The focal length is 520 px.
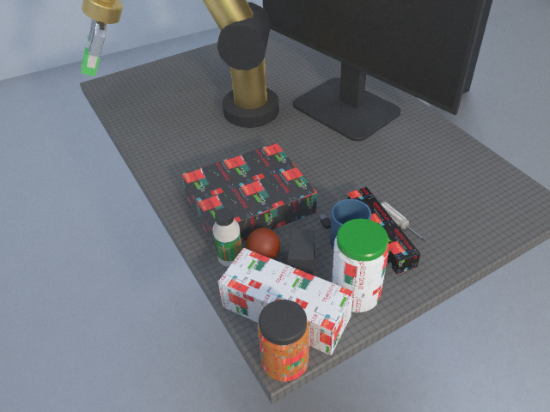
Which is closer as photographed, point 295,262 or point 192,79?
point 295,262

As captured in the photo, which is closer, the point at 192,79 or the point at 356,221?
the point at 356,221

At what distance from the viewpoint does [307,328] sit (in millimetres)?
712

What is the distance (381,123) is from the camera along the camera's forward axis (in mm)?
1181

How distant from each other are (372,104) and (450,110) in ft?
0.843

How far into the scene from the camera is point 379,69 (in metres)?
1.093

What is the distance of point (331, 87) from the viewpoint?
4.249 feet

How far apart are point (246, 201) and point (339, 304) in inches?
11.15

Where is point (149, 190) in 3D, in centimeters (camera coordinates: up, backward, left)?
(3.2, -106.7, 25.6)

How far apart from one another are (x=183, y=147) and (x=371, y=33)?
0.469 meters

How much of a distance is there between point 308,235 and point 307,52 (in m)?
0.732

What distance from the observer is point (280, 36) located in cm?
151.2

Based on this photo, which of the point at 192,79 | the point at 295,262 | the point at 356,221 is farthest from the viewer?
the point at 192,79

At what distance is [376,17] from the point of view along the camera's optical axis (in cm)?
102.9

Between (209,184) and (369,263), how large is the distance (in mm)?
378

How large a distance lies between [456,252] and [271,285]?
351mm

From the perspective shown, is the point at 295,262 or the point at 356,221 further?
the point at 295,262

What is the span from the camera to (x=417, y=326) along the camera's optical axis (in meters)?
1.605

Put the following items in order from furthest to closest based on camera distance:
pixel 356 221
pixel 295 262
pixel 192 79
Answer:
1. pixel 192 79
2. pixel 295 262
3. pixel 356 221

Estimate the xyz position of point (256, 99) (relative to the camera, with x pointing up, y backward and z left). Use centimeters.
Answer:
(24.1, -118.4, 4.2)

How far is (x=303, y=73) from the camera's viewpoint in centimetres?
136.4

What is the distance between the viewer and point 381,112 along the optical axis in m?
1.212

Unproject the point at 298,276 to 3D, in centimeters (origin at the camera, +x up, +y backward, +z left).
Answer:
(-11.0, -80.8, -3.7)
